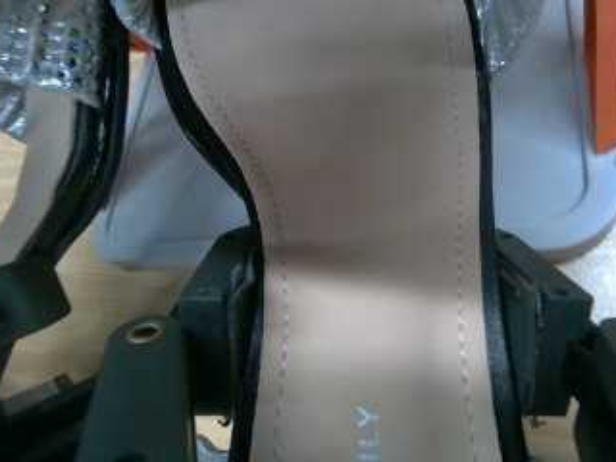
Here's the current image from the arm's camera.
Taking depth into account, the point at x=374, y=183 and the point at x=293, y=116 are 0.9 inches apart.
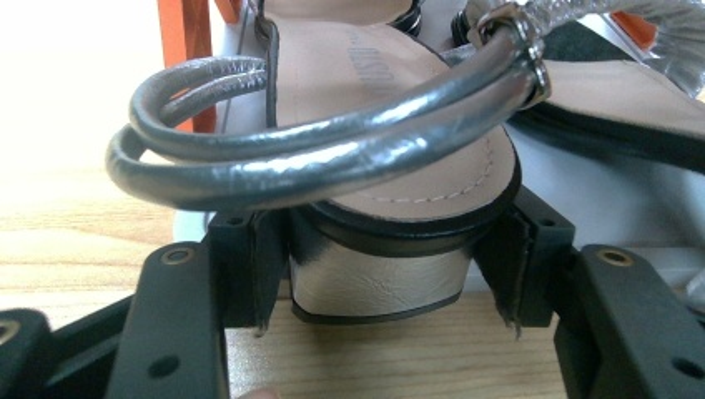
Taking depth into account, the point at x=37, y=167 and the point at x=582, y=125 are 8.0 inches apart.
